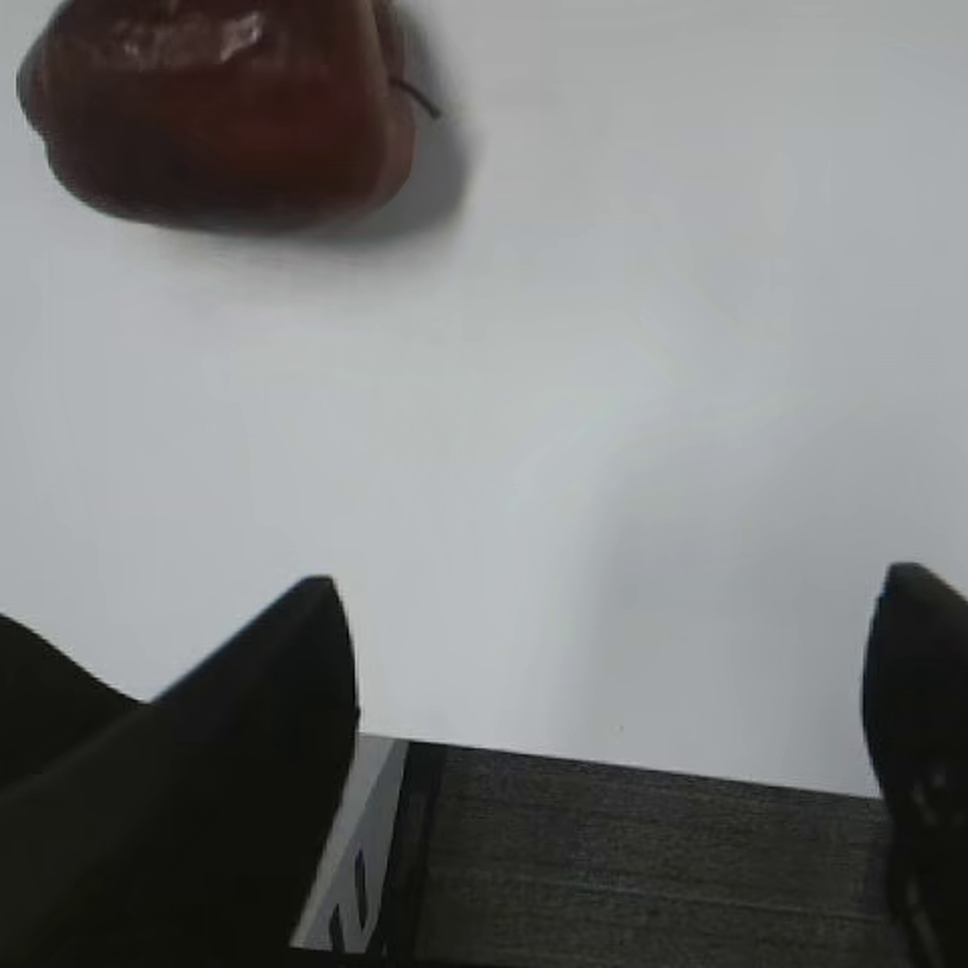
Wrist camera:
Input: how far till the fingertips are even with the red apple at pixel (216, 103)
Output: 113 millimeters.
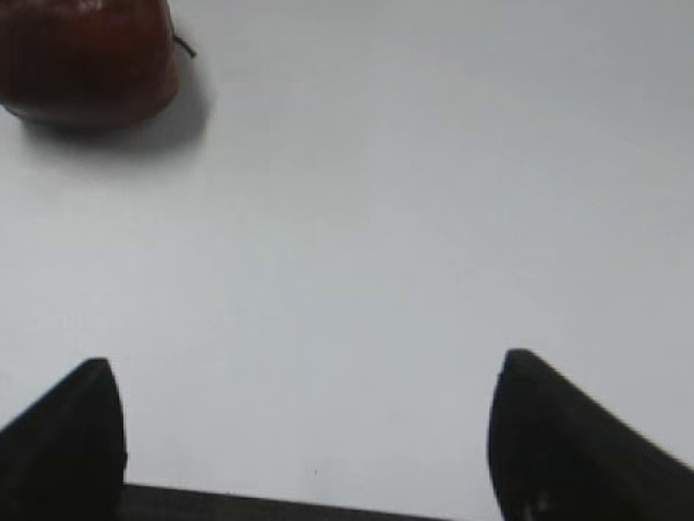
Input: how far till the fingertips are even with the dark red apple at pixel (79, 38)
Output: 179 millimeters.
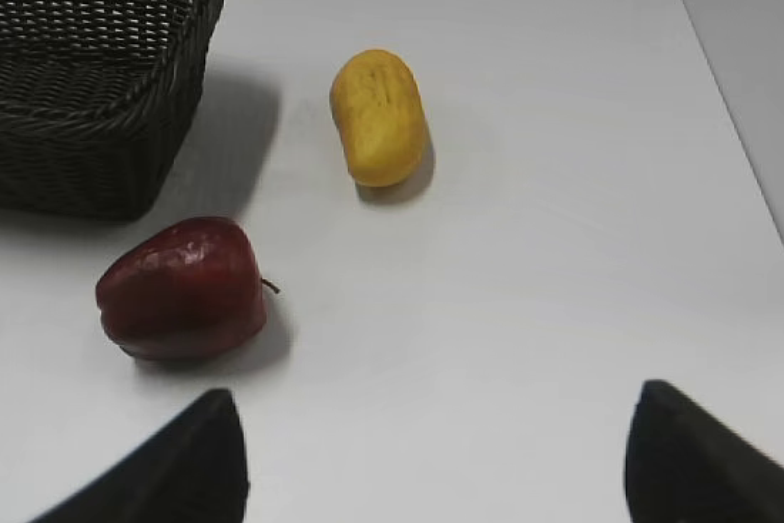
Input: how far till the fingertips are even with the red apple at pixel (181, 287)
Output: 207 millimeters.
